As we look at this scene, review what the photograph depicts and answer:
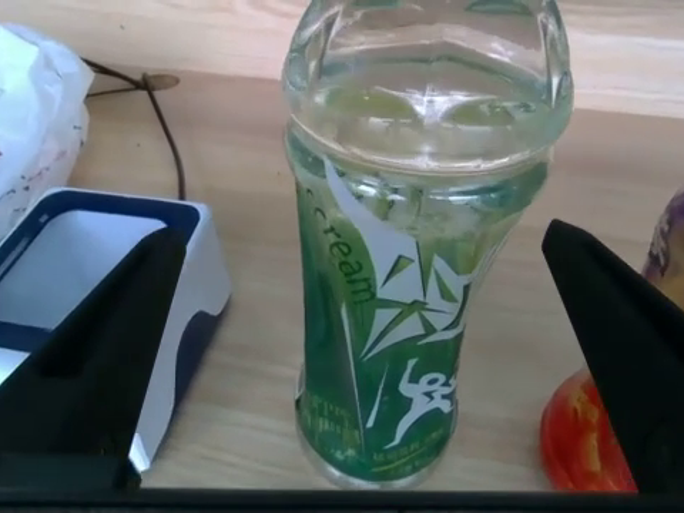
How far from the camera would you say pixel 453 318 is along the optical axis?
12.6 centimetres

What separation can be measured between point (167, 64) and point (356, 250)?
55.2cm

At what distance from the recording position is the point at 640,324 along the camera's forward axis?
0.288ft

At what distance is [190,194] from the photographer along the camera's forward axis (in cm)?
36.8

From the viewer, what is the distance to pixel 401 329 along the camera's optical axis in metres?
0.13

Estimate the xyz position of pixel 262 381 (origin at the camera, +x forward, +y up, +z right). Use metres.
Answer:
(0.245, -0.065, -0.042)

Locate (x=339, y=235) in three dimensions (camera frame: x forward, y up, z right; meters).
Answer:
(0.104, 0.005, -0.001)

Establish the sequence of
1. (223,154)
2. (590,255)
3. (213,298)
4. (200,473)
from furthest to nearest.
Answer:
(223,154) > (213,298) > (200,473) > (590,255)

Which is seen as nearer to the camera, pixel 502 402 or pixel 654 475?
pixel 654 475

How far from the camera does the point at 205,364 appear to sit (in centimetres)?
25.1

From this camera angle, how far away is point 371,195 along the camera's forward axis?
0.09 m

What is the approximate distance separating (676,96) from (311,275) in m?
0.51

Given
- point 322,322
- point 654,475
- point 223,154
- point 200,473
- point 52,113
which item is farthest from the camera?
point 223,154

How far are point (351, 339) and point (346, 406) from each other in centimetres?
3.8

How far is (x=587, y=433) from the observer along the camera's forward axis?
177 millimetres

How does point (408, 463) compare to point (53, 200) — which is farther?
point (53, 200)

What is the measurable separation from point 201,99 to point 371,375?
44.2cm

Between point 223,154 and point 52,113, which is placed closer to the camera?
point 52,113

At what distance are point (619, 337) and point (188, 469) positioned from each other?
18.9cm

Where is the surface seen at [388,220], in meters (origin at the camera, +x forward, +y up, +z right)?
(0.095, 0.007, 0.009)

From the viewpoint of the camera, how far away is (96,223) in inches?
9.03

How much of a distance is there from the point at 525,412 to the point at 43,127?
1.204ft

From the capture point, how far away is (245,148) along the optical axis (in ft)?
1.38
